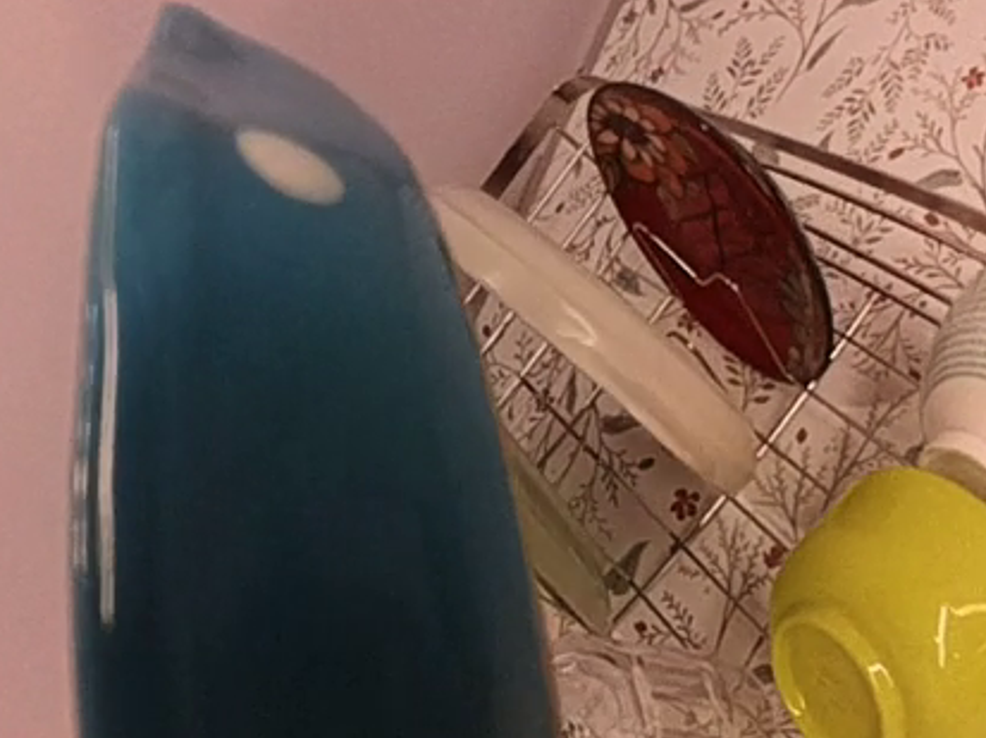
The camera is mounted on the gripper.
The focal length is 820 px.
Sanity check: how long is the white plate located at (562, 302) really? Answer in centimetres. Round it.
16 centimeters.
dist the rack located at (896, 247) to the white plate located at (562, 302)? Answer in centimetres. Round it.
22 centimeters.
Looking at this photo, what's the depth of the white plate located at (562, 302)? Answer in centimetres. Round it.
25 centimeters.
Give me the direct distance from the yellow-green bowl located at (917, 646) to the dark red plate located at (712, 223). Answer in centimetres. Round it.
20 centimeters.
